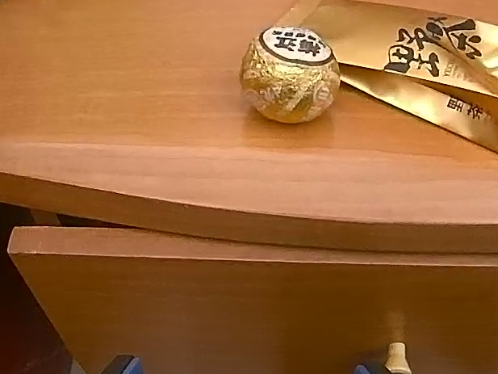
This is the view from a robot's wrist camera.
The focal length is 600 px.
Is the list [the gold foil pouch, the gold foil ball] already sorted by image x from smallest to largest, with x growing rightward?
no
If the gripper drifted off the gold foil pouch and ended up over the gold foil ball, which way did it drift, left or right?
left
